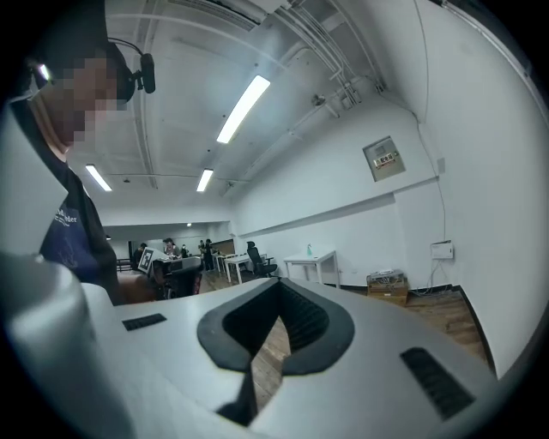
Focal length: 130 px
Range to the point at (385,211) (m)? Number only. 1.568
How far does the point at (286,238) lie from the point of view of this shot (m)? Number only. 3.047
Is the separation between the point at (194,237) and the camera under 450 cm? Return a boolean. false
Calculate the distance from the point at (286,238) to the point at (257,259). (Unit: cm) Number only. 90.6
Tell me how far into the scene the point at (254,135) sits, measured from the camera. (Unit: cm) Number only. 238.0
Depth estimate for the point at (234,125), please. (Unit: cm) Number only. 155.4
